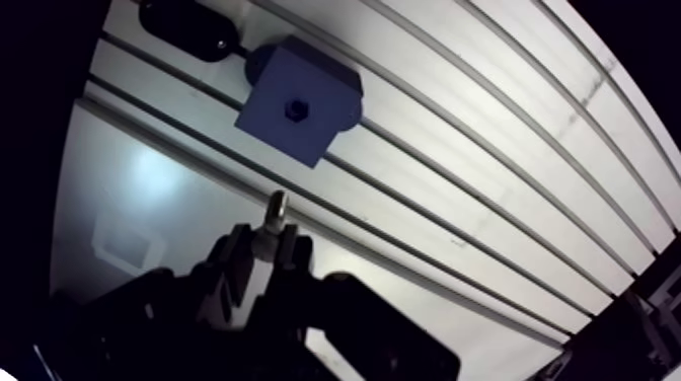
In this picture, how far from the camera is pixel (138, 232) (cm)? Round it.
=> The depth is 43cm.
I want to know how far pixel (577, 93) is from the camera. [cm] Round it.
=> About 34cm.
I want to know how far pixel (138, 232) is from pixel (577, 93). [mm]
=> Straight line: 523mm.
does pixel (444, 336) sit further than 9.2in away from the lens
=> Yes
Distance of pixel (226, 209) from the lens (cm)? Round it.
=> Around 41cm.
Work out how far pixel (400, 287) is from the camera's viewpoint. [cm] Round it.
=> The camera is 47cm from pixel (400, 287).
